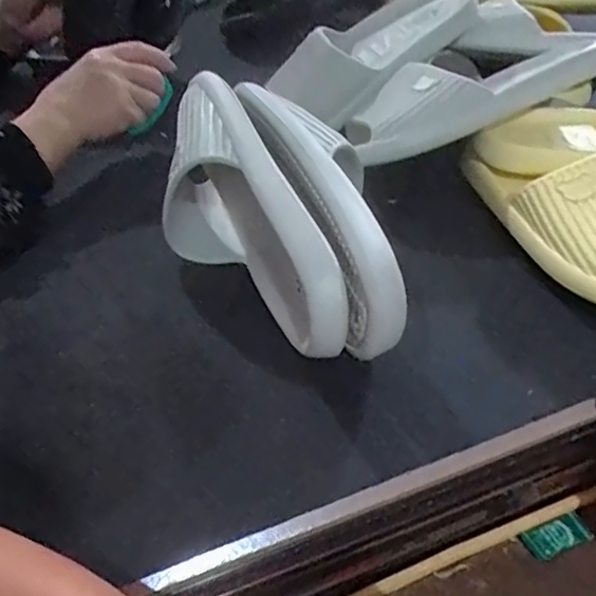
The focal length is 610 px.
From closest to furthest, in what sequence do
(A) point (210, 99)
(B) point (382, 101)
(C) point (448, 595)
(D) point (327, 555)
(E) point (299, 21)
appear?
(D) point (327, 555) < (C) point (448, 595) < (A) point (210, 99) < (B) point (382, 101) < (E) point (299, 21)

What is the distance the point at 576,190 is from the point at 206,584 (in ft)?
1.159

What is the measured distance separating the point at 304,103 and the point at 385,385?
1.060 feet

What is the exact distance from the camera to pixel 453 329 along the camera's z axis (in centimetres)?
42.7

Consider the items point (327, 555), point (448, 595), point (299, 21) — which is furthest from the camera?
point (299, 21)

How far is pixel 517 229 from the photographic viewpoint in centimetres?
46.6

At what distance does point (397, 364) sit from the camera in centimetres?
40.3

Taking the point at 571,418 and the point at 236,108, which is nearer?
the point at 571,418

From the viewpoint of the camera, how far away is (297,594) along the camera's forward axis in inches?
14.45

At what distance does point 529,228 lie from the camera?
17.87 inches

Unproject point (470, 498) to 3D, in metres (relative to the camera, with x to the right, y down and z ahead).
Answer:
(0.104, 0.120, 0.369)

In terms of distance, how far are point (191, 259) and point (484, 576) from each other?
31.1 centimetres

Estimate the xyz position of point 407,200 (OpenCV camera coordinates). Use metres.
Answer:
(0.096, -0.086, 0.537)

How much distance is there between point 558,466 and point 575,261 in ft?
0.452

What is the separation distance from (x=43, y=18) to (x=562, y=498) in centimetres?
71.0

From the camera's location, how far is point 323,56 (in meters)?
0.584

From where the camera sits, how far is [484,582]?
1.335 ft

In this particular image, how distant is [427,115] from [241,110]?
16.1cm

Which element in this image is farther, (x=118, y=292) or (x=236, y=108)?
(x=118, y=292)

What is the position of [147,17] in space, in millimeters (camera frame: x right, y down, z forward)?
(-165, -307, 672)

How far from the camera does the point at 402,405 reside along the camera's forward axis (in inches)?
15.14

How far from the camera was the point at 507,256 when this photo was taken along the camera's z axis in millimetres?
478

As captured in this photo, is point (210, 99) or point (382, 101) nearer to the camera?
point (210, 99)
